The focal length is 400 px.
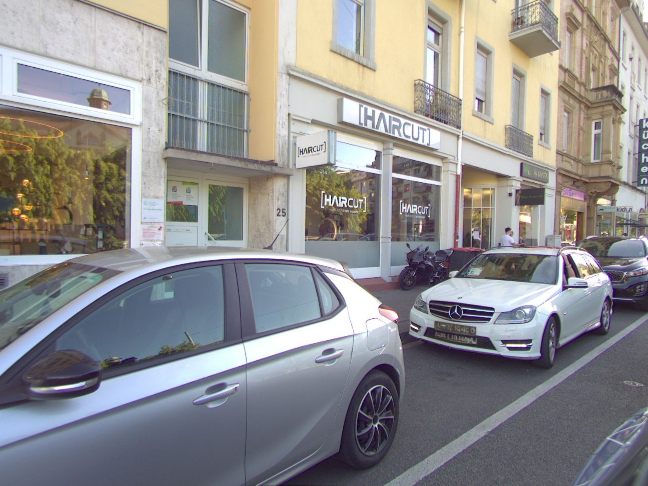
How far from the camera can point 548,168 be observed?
17.6m

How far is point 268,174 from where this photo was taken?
7796 mm

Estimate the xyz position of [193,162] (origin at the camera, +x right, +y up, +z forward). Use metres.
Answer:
(-2.24, 1.33, 6.73)

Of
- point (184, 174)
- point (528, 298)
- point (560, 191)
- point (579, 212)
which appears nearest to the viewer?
point (528, 298)

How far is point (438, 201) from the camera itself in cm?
1256

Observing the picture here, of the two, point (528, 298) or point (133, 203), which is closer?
point (528, 298)

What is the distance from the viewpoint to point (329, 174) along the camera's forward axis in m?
16.0

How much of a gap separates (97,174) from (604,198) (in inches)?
1050

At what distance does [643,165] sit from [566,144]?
15388 millimetres

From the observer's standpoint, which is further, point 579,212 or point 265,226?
point 579,212

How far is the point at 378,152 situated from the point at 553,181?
1195 cm

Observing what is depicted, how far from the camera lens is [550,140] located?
1817 centimetres

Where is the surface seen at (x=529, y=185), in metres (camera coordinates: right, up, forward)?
(8.42, 2.31, 17.19)

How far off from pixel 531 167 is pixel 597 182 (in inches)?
328

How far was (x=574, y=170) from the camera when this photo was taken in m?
19.9

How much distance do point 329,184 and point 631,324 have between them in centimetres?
1051

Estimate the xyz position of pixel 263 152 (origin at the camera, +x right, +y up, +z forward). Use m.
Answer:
(-1.22, 1.73, 7.86)

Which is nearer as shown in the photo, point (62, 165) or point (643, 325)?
point (643, 325)

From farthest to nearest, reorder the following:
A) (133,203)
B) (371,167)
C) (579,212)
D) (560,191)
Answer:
(579,212), (560,191), (371,167), (133,203)

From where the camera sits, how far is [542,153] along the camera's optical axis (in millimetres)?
17432

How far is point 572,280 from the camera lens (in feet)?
18.9

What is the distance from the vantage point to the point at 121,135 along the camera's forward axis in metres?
6.68

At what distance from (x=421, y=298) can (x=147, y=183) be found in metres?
4.38
